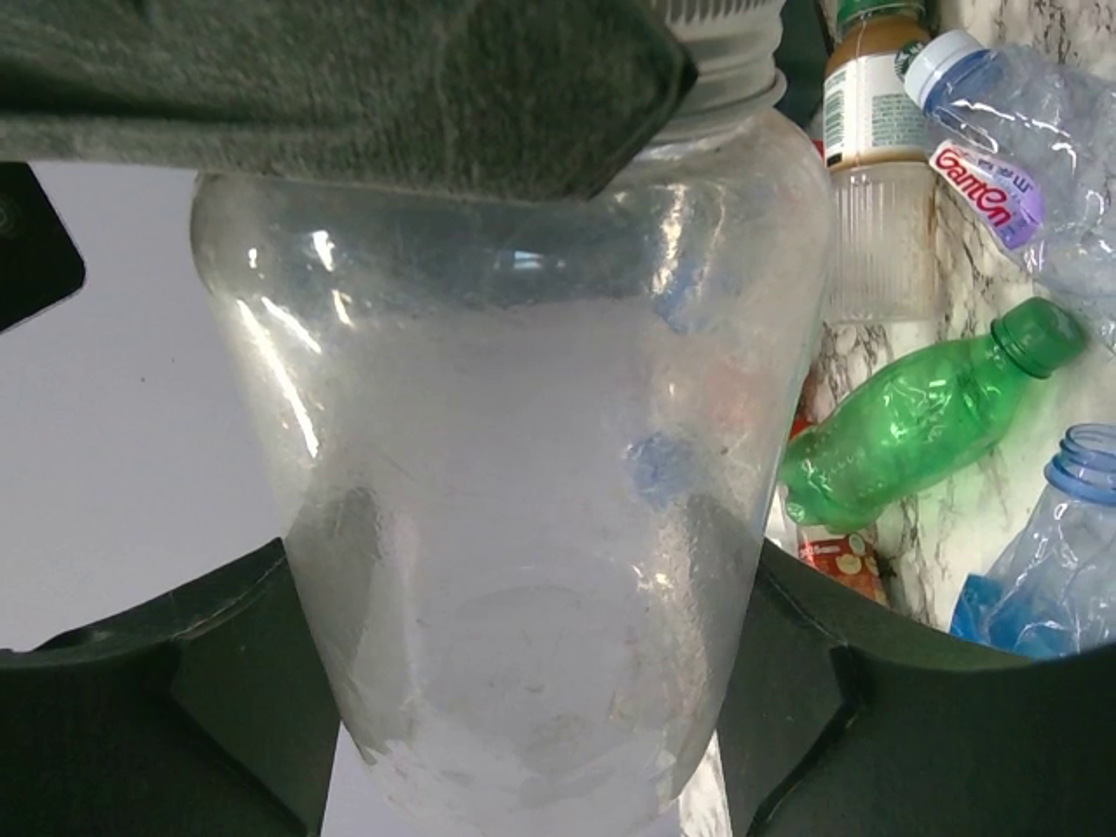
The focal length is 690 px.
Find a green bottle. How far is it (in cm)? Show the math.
Location: (939, 405)
Edges: (787, 500), (1076, 325)
Size in pixels = √((1076 - 787)² + (500 - 325)²) = 338 px
Actual size ≈ 15.6 cm
Distance from the camera = focal length × actual size / size in pixels = 690 × 15.6 / 338 = 31.8 cm
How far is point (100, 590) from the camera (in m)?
0.609
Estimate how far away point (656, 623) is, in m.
0.096
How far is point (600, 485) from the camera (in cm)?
8.1
